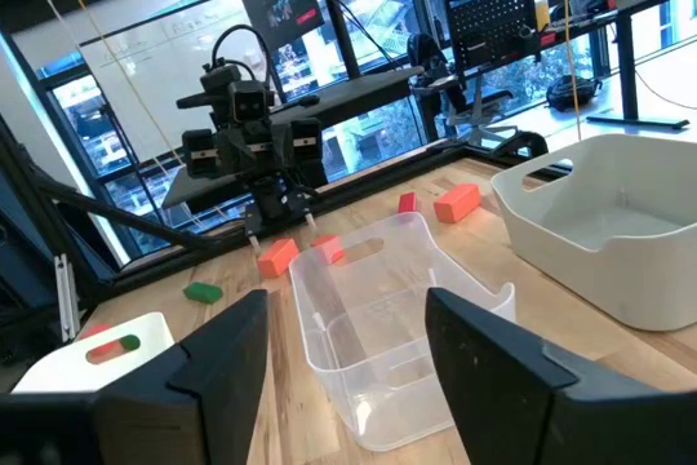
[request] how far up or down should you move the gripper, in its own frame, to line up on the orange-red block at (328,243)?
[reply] 10.6 cm down
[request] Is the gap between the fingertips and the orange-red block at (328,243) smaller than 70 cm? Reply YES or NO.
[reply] YES
